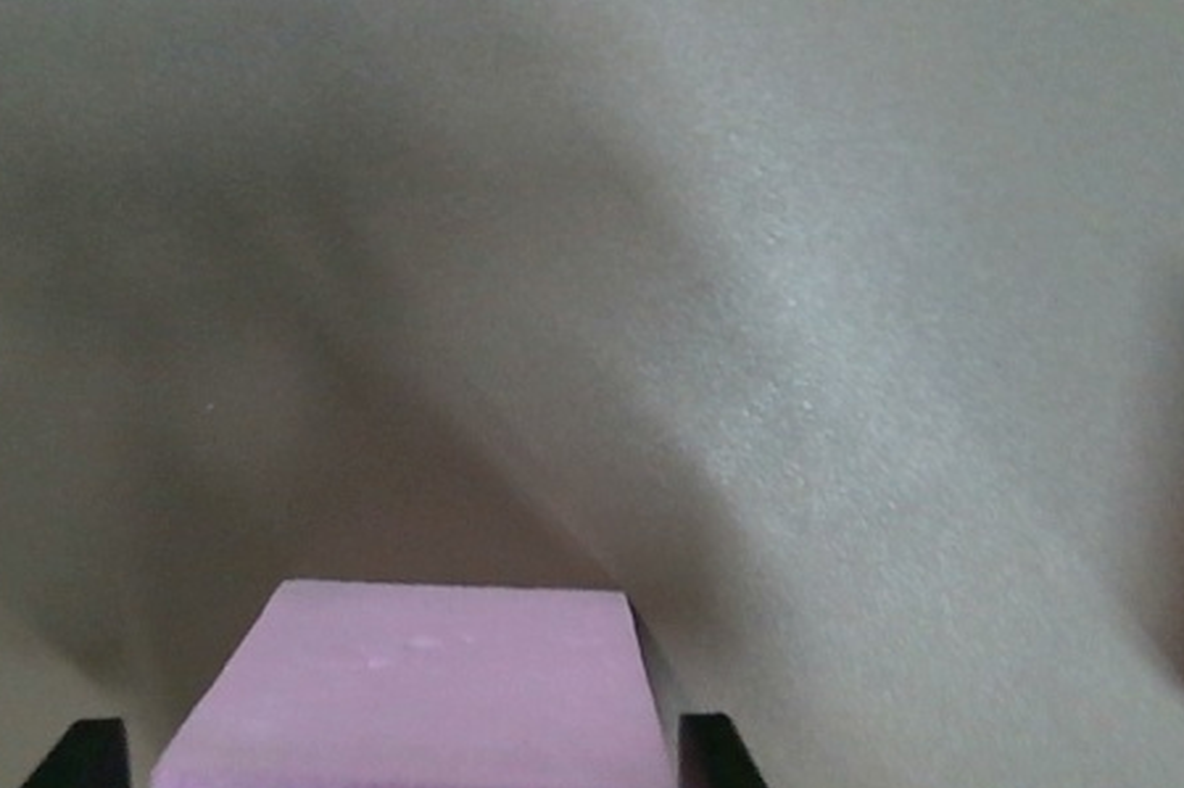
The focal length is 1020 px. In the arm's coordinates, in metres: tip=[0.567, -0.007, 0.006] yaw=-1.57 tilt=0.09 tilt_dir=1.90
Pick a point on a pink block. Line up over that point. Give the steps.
Pink block: pixel (417, 784)
Going straight down, the gripper lands at: (405, 736)
Error right in the picture ≈ 0.009 m
Error up in the picture ≈ 0.023 m (as if seen from straight overhead; perspective puts the point's pixel below the landing spot)
Picture right, in the arm's axes = (cos(yaw), sin(yaw)) = (cos(-1.57), sin(-1.57)) = (0.001, -1.000)
Picture up, in the arm's axes = (-sin(yaw), cos(yaw)) = (1.000, 0.001)
Move = error right * picture right + error up * picture up = 0.009 * (0.001, -1.000) + 0.023 * (1.000, 0.001) = (0.023, -0.009) m
Target = tip + move = (0.567, -0.007) + (0.023, -0.009) = (0.590, -0.016) m
Length of the move = sqrt(0.023^2 + (-0.009)^2) = 0.025 m
Lined up already (within 0.02 m)? 0.025 >= 0.02, so no
